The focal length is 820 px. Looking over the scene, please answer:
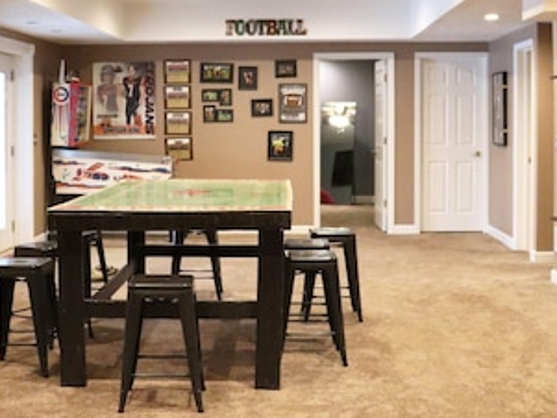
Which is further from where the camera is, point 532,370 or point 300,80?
point 300,80

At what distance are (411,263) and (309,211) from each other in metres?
2.14

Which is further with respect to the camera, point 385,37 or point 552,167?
point 385,37

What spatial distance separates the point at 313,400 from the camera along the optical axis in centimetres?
378

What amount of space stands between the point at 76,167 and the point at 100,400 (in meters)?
4.87

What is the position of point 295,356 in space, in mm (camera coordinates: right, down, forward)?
(83, 774, 4440)

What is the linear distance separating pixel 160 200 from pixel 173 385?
919mm

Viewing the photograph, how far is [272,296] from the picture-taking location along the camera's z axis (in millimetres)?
3865

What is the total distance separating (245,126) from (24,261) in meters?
5.33

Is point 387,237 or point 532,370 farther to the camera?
point 387,237

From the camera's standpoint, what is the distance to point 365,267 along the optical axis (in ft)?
23.5

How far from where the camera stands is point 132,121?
9.11 m

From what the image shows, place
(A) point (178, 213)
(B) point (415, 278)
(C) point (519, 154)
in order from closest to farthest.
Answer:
(A) point (178, 213)
(B) point (415, 278)
(C) point (519, 154)

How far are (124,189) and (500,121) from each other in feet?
16.0

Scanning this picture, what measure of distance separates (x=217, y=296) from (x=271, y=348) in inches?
73.6

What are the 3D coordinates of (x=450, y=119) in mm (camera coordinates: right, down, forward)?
(1917, -1011, 9257)

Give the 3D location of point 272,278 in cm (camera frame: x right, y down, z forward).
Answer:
(-3, 32, 388)

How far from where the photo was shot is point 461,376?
4189mm

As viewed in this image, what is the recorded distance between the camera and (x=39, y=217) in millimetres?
8321

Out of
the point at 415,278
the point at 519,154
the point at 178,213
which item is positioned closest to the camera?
the point at 178,213

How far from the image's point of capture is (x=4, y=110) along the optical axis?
7.59 meters

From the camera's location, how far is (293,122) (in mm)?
9183

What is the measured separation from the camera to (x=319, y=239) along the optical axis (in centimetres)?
503
